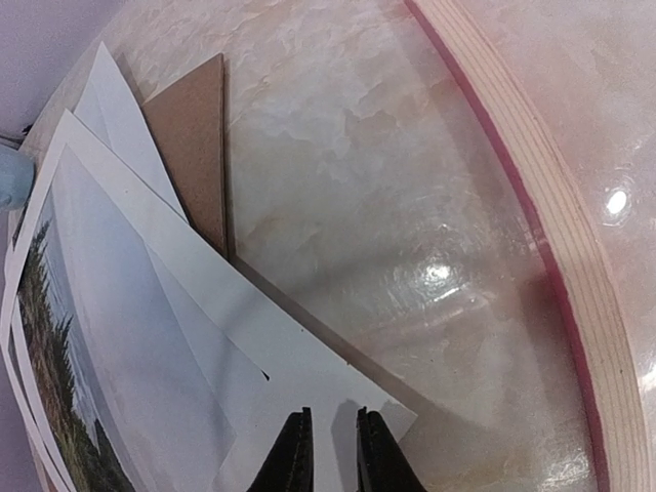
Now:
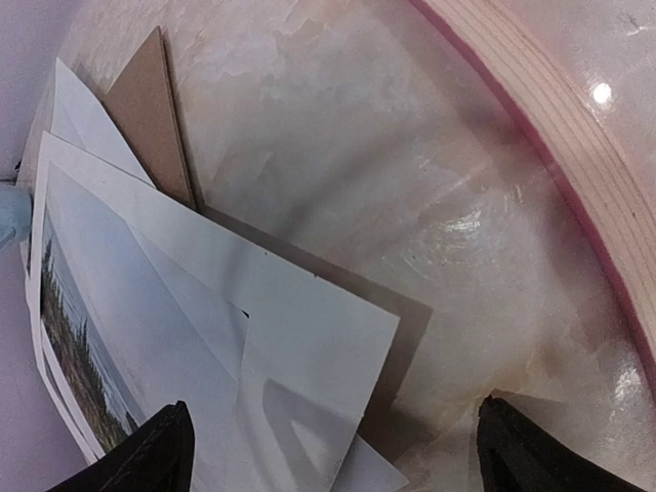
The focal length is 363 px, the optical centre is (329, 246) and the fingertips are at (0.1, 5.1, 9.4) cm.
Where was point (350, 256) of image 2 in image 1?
[373, 345]
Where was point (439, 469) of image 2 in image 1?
out of view
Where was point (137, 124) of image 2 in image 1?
[178, 148]
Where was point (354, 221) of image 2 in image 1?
[385, 317]
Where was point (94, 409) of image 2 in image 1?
[57, 403]
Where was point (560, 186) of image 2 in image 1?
[568, 332]
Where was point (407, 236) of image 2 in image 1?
[430, 341]
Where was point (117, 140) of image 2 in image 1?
[151, 156]
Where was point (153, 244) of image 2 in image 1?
[171, 275]
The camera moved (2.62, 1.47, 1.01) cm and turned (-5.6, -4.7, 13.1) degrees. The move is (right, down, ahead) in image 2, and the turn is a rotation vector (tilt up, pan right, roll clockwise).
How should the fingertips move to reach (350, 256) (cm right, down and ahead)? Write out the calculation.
Match in image 1: (373, 345)
Lens distortion: small
Without the rotation = (373, 345) rotated by (5.6, 4.7, -13.1) degrees = (419, 294)
Shift in x = 419 - 350 = 69 px
Pixels from centre = 419 - 329 = 90 px
Depth = (focal length * move right - pixels from centre * move ahead) / shift = (363 * 2.62 - 90 * 1.01) / 69 = (951.06 - 90.9) / 69 = 860.16 / 69 = 12.5 cm
Right of the camera = (x - centre x) * depth / focal length = (350 - 329) * 12.5 / 363 = 0.7 cm
Down from the camera = (y - centre y) * depth / focal length = (256 - 246) * 12.5 / 363 = 0.3 cm
From the fingertips = (right, down, depth) - fingertips = (0.7, 0.3, 12.5) - (0.1, 5.1, 9.4) = (0.6, -4.8, 3.1) cm
Would closing now pinch that exact spot? no
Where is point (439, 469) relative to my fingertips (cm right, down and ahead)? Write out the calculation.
Match in image 1: out of view, so can't triangulate
Depth ≈ 10.4 cm
Right of the camera ≈ 3.8 cm
Down from the camera ≈ 7.6 cm
From the fingertips = (right, down, depth) - fingertips = (3.8, 7.6, 10.4) - (0.1, 5.1, 9.4) = (3.7, 2.5, 1.0) cm
Would closing now pinch that exact spot? no
